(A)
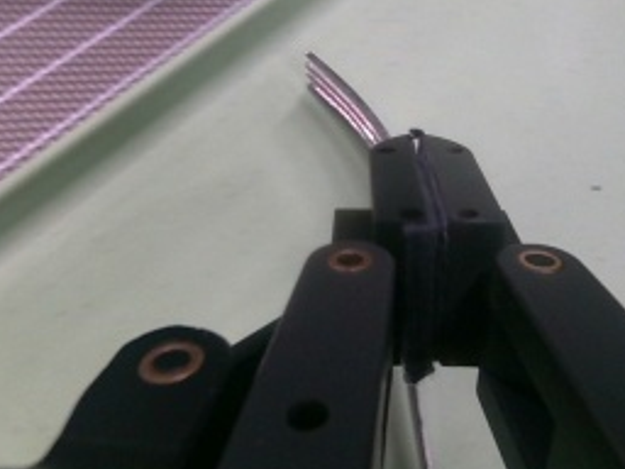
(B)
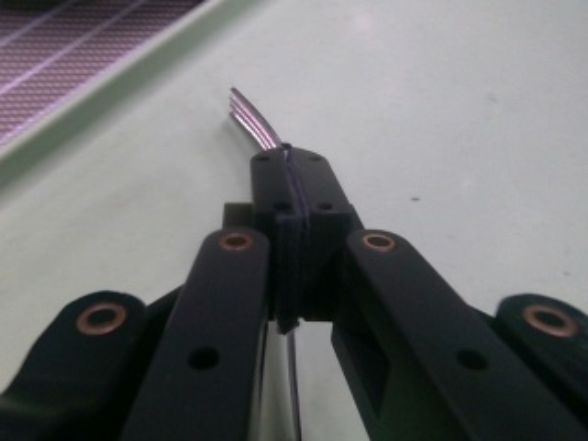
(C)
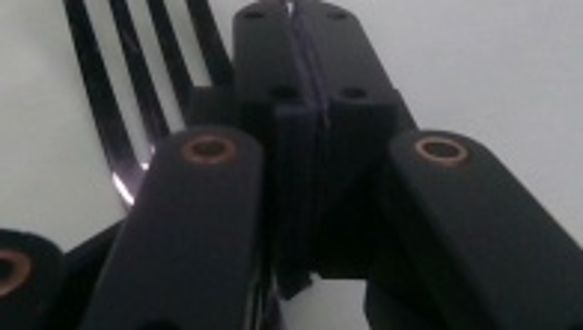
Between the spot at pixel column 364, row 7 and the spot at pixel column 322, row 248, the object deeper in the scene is the spot at pixel column 364, row 7.
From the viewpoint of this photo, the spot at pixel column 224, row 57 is eleven centimetres away.
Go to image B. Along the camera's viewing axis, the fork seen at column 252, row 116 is thirteen centimetres out.
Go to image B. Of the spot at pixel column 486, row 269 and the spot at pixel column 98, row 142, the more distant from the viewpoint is the spot at pixel column 486, row 269.
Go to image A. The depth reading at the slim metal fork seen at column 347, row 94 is fourteen centimetres.
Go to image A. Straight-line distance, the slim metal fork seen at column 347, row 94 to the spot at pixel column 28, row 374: ten centimetres.
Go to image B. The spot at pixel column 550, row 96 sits seventeen centimetres from the camera.
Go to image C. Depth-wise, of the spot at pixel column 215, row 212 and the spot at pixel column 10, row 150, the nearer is the spot at pixel column 215, row 212.
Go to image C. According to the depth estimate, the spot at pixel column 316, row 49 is nine centimetres from the camera.
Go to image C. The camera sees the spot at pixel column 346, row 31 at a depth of ten centimetres.
